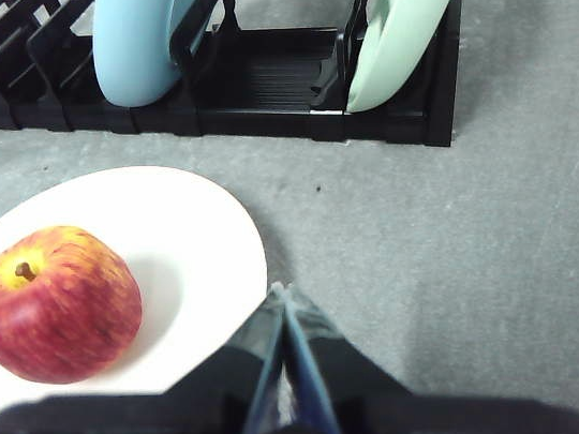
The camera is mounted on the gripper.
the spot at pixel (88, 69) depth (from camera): 16.5 inches
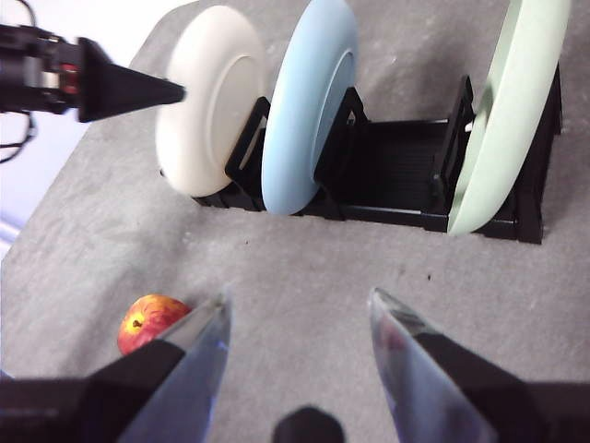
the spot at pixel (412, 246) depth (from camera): 14.9 inches
